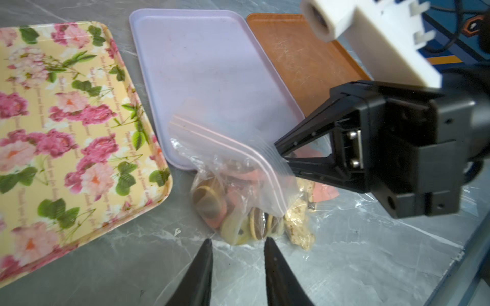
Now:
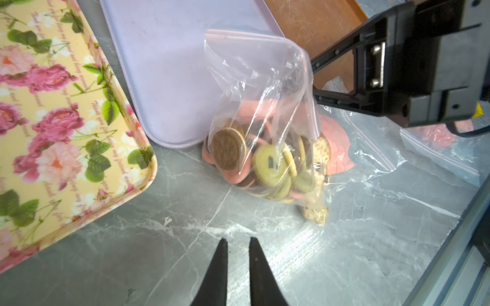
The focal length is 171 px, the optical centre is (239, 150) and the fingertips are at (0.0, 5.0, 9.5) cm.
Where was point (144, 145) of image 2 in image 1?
[163, 167]
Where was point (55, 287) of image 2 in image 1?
[83, 283]
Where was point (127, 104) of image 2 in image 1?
[152, 134]
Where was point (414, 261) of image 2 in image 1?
[413, 289]
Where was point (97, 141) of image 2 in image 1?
[127, 162]
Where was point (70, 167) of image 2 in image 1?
[105, 182]
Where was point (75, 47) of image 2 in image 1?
[117, 91]
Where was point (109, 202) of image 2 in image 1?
[132, 213]
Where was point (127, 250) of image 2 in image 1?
[142, 255]
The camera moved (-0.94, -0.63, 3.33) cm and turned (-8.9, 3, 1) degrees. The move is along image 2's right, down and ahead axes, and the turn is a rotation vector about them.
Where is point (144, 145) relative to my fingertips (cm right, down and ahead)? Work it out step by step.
Match in image 1: (163, 167)
Lens distortion: small
With the camera's turn undone = (163, 167) rotated by (8.9, -3, -1) degrees = (152, 142)
Disparity in x = 152 - 144 = 8 px, too small to triangulate
Estimated depth: about 15.6 cm
Right of the camera = (x - centre x) * depth / focal length = (144 - 239) * 15.6 / 171 = -8.7 cm
Down from the camera = (y - centre y) * depth / focal length = (145 - 150) * 15.6 / 171 = -0.5 cm
Offset = (right, down, depth) - fingertips = (-8.7, -0.5, 15.6) - (0.0, 5.0, 9.5) = (-8.7, -5.5, 6.1) cm
Would closing now pinch that exact spot? no
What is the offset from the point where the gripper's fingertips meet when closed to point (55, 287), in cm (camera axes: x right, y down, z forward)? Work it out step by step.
Match in image 1: (83, 283)
Lens distortion: small
With the camera's turn undone = (83, 283) rotated by (8.9, -3, -1) degrees = (85, 252)
Disparity in y = 252 - 287 = -35 px
Pixels from centre = 252 - 150 = 102 px
Depth = (focal length * move down - pixels from centre * move ahead) / disparity = (171 * (-0.63) - 102 * 3.33) / (-35) = (-107.73 - 339.66) / (-35) = -447.39 / (-35) = 12.8 cm
Right of the camera: about -13.8 cm
Down from the camera: about 9.7 cm
Offset = (right, down, depth) - fingertips = (-13.8, 9.7, 12.8) - (0.0, 5.0, 9.5) = (-13.8, 4.7, 3.3) cm
Would closing now pinch that exact spot? no
